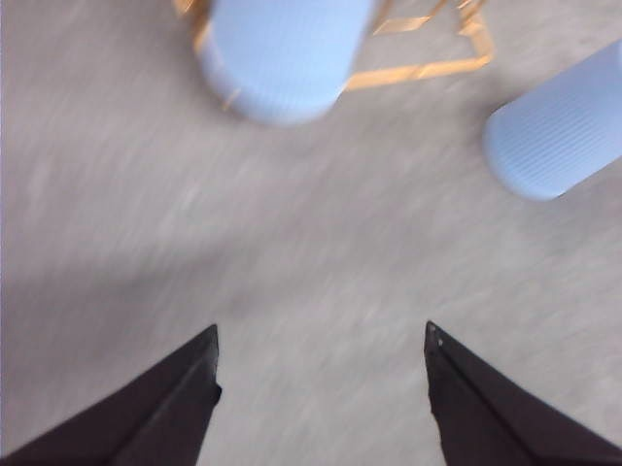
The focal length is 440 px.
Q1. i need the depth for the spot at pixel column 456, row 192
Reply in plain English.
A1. Somewhere near 32.6cm.

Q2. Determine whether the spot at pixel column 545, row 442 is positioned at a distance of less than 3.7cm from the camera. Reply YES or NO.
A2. NO

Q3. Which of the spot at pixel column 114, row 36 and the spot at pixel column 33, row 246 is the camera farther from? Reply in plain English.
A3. The spot at pixel column 114, row 36 lies farther out.

